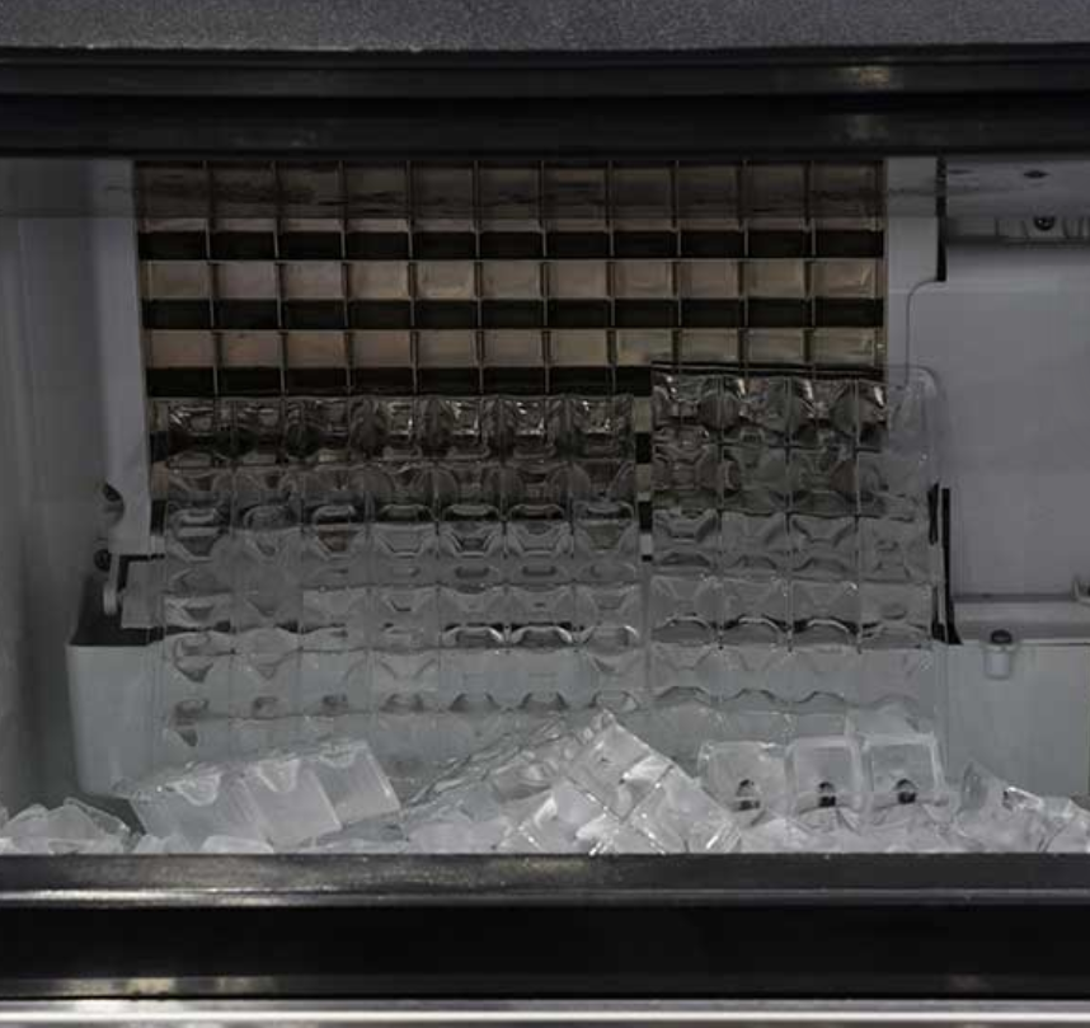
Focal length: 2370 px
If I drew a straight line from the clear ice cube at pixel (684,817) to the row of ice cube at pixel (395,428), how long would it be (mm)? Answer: about 202 millimetres
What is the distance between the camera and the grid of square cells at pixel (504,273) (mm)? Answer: about 878 millimetres
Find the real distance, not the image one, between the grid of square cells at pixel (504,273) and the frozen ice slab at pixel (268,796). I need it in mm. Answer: about 213 millimetres
